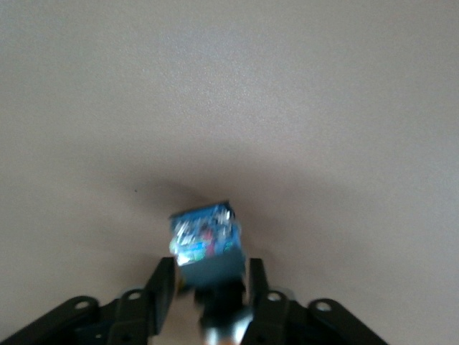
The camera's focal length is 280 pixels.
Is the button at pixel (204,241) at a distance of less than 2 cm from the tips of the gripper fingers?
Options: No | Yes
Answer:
No
